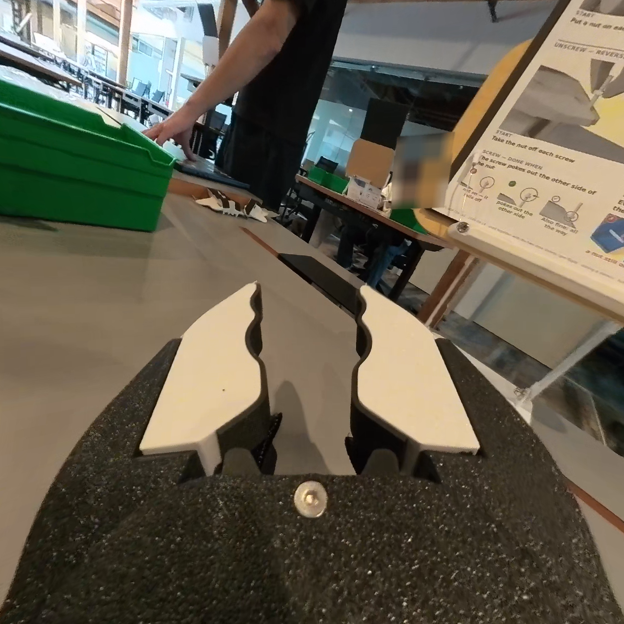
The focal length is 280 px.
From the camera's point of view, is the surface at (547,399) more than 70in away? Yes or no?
yes
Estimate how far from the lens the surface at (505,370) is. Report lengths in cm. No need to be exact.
242cm
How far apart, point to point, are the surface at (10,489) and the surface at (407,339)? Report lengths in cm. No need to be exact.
17cm
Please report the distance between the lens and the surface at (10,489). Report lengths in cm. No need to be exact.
12cm
